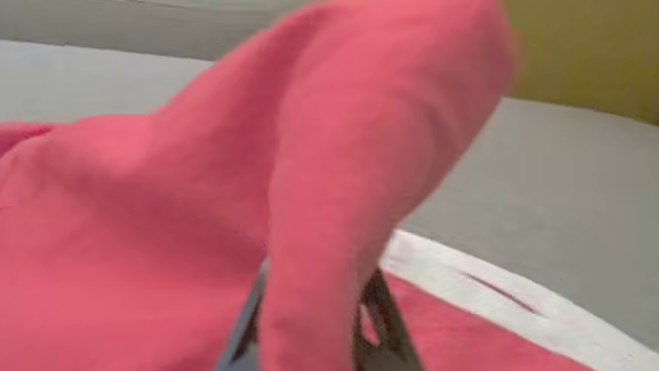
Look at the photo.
camera depth of pixel (615, 123)	18.2 inches
range to pixel (605, 140)	17.1 inches
pixel (615, 123) to pixel (43, 112) dist	15.1 inches
pixel (94, 101) camera depth	13.1 inches
line length pixel (94, 101) to pixel (574, 27)	14.5 inches
